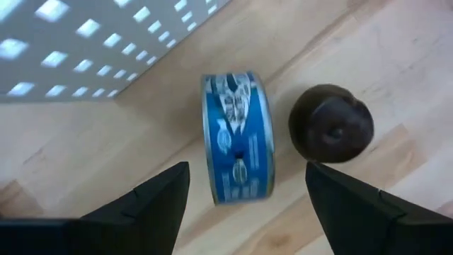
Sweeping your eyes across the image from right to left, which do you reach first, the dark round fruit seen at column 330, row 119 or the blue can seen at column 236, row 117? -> The dark round fruit
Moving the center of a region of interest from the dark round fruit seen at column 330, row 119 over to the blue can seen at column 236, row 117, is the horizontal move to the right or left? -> Left
